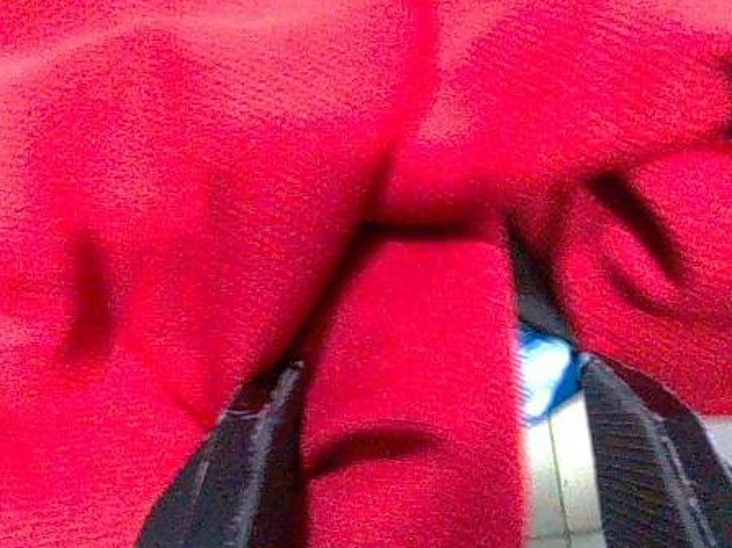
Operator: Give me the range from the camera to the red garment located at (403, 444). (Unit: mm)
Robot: ~91 mm.
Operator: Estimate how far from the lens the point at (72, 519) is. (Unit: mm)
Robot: ~89 mm.
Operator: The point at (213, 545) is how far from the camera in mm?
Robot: ~70 mm.
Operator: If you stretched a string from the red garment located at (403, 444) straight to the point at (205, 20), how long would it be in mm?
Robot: ~61 mm.
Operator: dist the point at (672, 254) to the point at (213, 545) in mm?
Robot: ~69 mm.
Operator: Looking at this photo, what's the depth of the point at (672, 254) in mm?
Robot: ~90 mm.
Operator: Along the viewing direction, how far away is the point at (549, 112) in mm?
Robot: ~82 mm.
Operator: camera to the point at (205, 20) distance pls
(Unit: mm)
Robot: ~86 mm.
